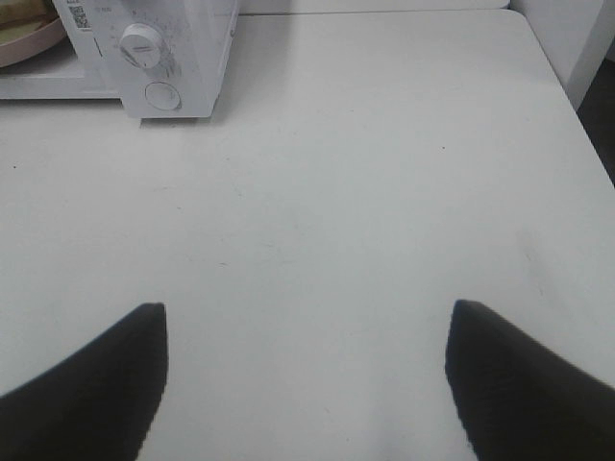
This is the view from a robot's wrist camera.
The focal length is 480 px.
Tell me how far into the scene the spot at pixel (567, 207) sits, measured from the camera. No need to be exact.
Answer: 45 cm.
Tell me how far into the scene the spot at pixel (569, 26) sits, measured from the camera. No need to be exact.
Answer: 55 cm.
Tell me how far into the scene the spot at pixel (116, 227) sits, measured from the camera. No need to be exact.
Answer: 45 cm.
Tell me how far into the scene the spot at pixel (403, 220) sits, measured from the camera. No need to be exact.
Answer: 45 cm.
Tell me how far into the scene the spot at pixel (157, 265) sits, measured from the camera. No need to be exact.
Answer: 42 cm.
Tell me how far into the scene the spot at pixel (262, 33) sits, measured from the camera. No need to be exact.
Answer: 66 cm.
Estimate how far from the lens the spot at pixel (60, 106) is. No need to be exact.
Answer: 57 cm.
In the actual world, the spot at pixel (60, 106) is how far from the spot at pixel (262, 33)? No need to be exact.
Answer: 27 cm.
